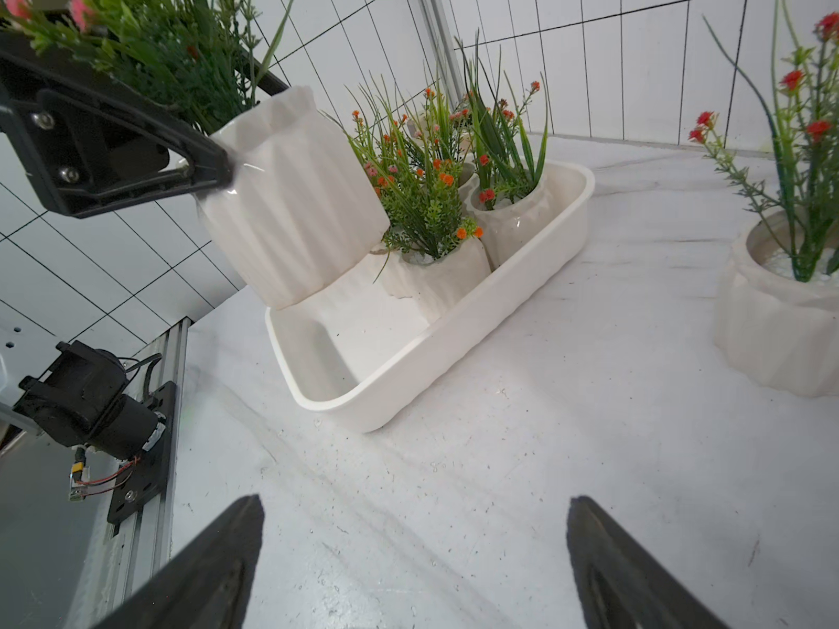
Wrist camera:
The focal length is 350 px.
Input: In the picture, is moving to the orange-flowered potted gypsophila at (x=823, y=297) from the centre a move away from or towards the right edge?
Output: Towards.
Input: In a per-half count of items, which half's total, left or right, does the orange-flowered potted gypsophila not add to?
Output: Left.
